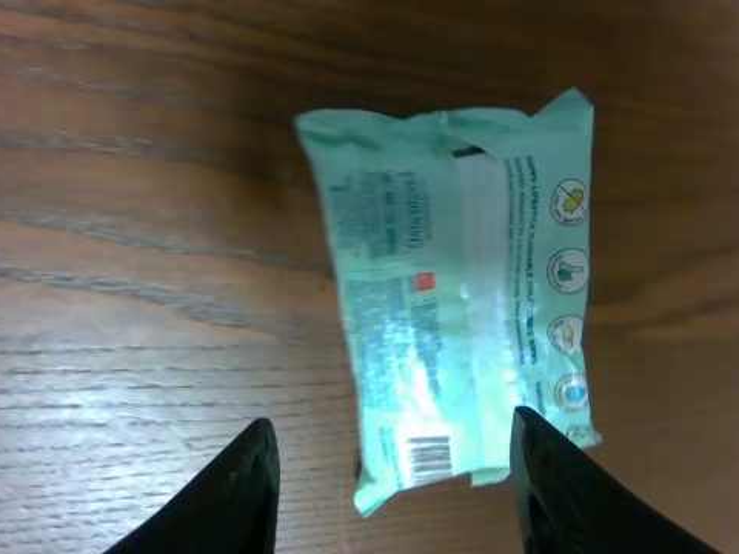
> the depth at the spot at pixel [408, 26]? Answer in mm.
150 mm.
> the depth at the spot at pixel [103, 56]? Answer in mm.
130 mm.
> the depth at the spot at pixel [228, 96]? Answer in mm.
140 mm.
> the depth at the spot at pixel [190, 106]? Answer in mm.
138 mm.
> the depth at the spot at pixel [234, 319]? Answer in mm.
153 mm.
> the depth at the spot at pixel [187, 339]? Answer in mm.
150 mm.
